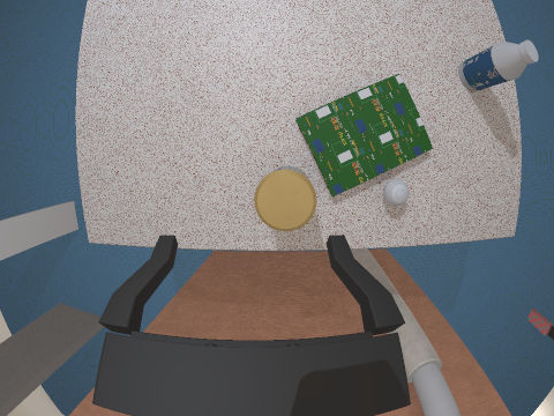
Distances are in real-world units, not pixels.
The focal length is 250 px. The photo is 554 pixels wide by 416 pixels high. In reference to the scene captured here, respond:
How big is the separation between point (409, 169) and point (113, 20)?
624 mm

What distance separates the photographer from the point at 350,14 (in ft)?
1.027

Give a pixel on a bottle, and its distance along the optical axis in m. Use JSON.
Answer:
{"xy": [486, 71], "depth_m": 0.245}

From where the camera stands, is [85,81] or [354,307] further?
[354,307]

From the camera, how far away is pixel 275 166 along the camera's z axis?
0.372 metres

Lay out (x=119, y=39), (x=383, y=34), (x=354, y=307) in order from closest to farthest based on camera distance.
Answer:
(x=383, y=34)
(x=119, y=39)
(x=354, y=307)

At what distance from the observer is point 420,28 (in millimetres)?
305

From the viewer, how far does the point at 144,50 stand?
0.344 meters

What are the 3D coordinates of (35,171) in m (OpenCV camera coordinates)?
(-1.946, -0.304, 1.335)

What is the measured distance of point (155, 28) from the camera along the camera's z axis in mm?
334

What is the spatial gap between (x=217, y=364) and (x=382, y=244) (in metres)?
0.360

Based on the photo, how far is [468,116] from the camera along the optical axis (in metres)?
0.329

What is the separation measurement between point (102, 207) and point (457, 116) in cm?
67.6

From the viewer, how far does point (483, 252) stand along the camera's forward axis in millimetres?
1213

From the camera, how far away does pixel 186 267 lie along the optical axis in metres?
1.362

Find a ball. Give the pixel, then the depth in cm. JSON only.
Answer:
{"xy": [396, 192], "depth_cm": 32.9}

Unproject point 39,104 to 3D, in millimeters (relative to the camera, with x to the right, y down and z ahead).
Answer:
(-1856, -845, 1220)

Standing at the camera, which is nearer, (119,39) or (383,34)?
(383,34)

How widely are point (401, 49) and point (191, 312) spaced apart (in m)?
0.882

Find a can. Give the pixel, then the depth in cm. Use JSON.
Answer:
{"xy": [285, 199], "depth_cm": 25.7}

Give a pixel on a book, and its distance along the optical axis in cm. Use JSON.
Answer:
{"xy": [365, 134], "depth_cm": 33.6}
